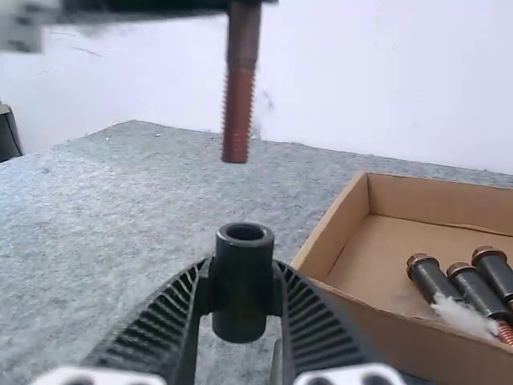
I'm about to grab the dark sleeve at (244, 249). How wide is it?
2.0 centimetres
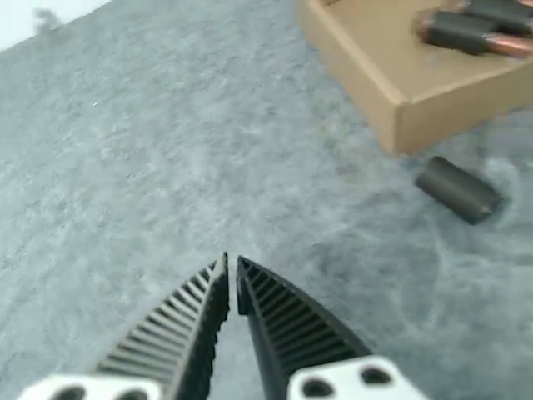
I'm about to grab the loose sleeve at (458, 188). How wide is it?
1.9 centimetres
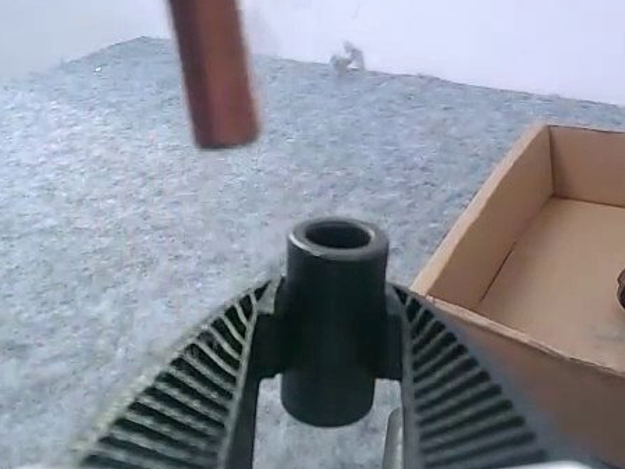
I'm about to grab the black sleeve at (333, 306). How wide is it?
1.9 centimetres
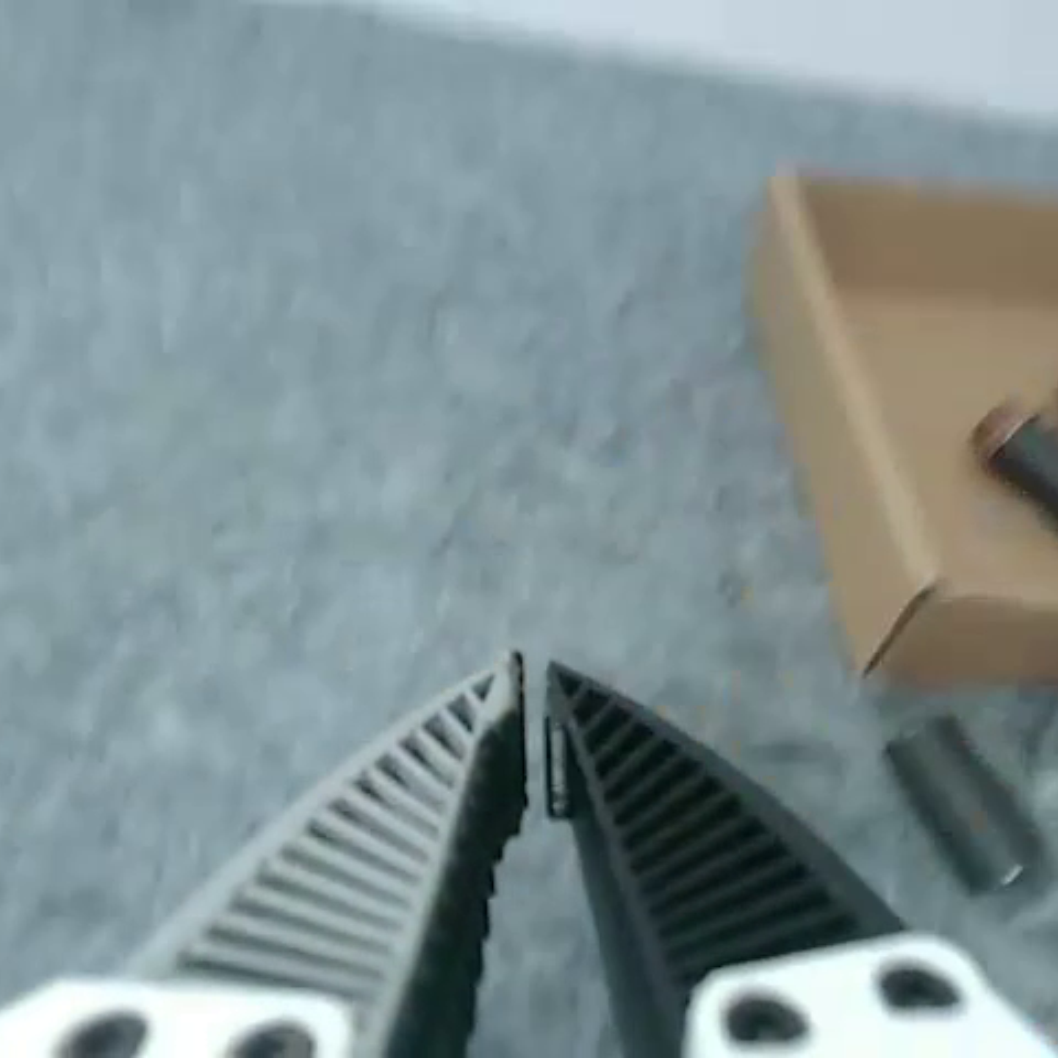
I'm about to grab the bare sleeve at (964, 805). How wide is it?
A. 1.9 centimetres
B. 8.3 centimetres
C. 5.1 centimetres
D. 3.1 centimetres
A
